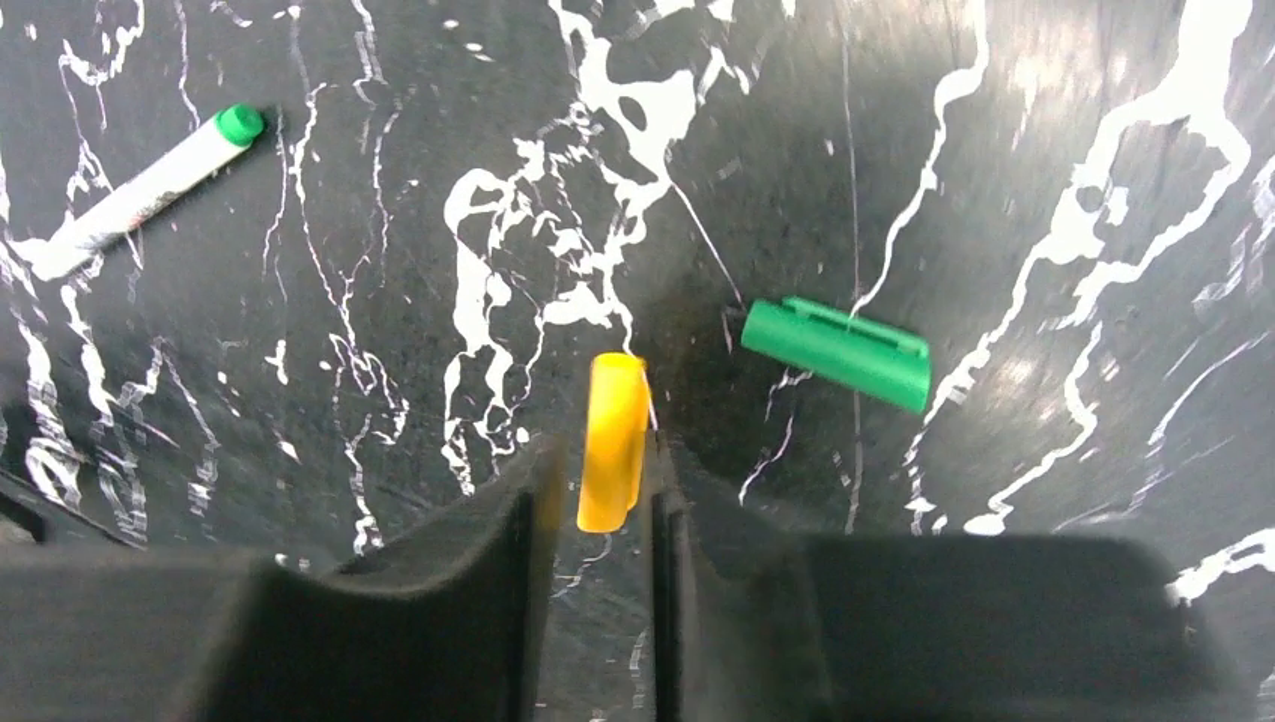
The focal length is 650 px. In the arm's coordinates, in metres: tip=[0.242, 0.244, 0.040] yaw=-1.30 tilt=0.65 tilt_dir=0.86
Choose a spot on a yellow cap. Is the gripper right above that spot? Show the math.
Yellow cap: at (617, 379)
Where the gripper would land: (602, 442)
Gap right in the picture ≈ 0.007 m
Gap up in the picture ≈ 0.019 m
Picture right, in the arm's axes = (cos(yaw), sin(yaw)) = (cos(-1.30), sin(-1.30)) = (0.267, -0.964)
Picture up, in the arm's axes = (-sin(yaw), cos(yaw)) = (0.964, 0.267)
Move = gap right · picture right + gap up · picture up = 0.007 · (0.267, -0.964) + 0.019 · (0.964, 0.267) = (0.020, -0.002) m
New position = tip + move = (0.242, 0.244) + (0.020, -0.002) = (0.262, 0.242) m
Distance to move = √(0.020² + (-0.002)²) = 0.02010 m
Lined up (within 0.02 m)? 0.02010 ≥ 0.02, so no
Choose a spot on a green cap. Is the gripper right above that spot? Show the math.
Green cap: at (856, 352)
Where the gripper would land: (602, 442)
Gap right in the picture ≈ 0.052 m
Gap up in the picture ≈ 0.023 m
Picture right, in the arm's axes = (cos(yaw), sin(yaw)) = (cos(-1.30), sin(-1.30)) = (0.267, -0.964)
Picture up, in the arm's axes = (-sin(yaw), cos(yaw)) = (0.964, 0.267)
Move = gap right · picture right + gap up · picture up = 0.052 · (0.267, -0.964) + 0.023 · (0.964, 0.267) = (0.036, -0.044) m
New position = tip + move = (0.242, 0.244) + (0.036, -0.044) = (0.278, 0.200) m
Distance to move = √(0.036² + (-0.044)²) = 0.057 m
Lined up (within 0.02 m)? 0.057 ≥ 0.02, so no
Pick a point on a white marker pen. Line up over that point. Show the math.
White marker pen: at (227, 134)
Where the gripper would land: (602, 442)
Gap right in the picture ≈ -0.117 m
Gap up in the picture ≈ 0.066 m
Picture right, in the arm's axes = (cos(yaw), sin(yaw)) = (cos(-1.30), sin(-1.30)) = (0.267, -0.964)
Picture up, in the arm's axes = (-sin(yaw), cos(yaw)) = (0.964, 0.267)
Move = gap right · picture right + gap up · picture up = -0.117 · (0.267, -0.964) + 0.066 · (0.964, 0.267) = (0.032, 0.130) m
New position = tip + move = (0.242, 0.244) + (0.032, 0.130) = (0.274, 0.374) m
Distance to move = √(0.032² + 0.130²) = 0.134 m
Lined up before moving (within 0.02 m)? 0.134 ≥ 0.02, so no
